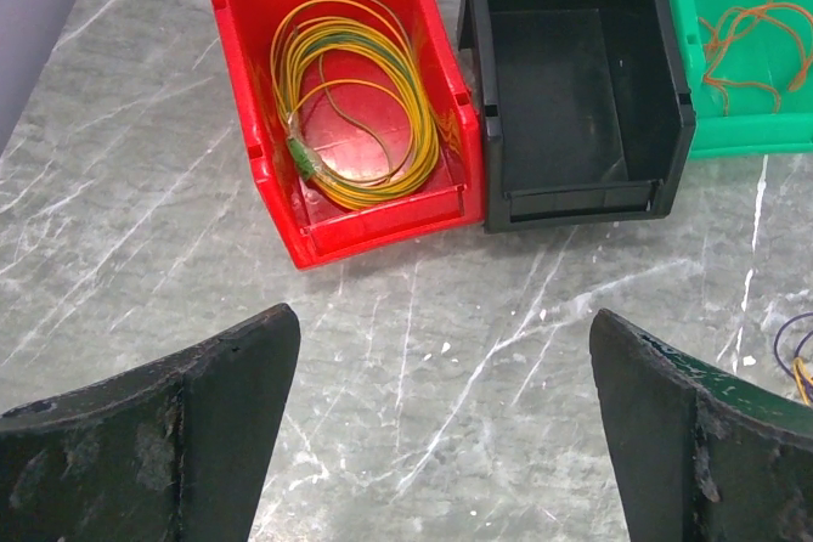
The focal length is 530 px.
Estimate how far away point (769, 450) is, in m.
0.062
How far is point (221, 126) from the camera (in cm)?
35.2
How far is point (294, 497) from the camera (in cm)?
31.4
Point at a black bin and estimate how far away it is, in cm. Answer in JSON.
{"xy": [566, 32], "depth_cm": 38.6}
